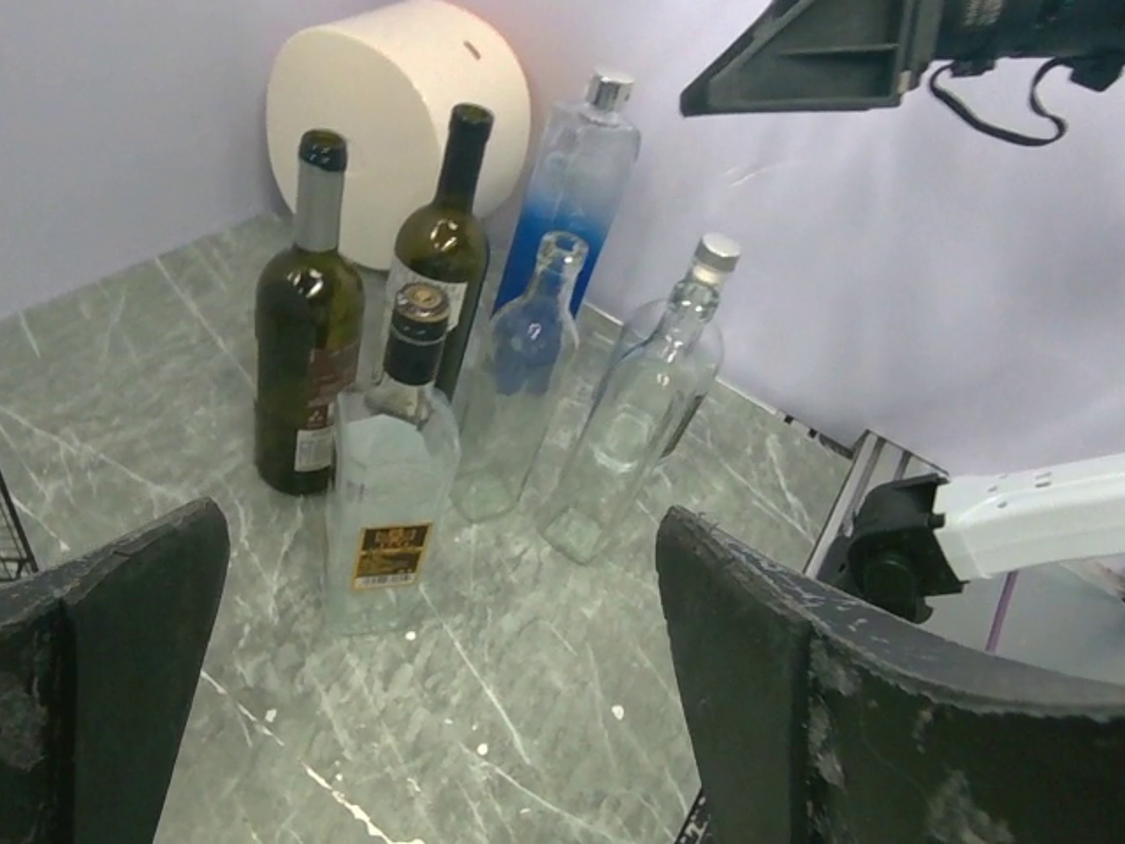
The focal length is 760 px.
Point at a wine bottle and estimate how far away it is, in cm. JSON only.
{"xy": [308, 294], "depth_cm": 49.3}
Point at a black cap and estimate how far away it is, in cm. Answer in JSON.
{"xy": [324, 145], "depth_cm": 43.9}
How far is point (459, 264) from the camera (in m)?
0.569
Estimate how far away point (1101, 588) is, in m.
0.746
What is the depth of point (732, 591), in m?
0.111
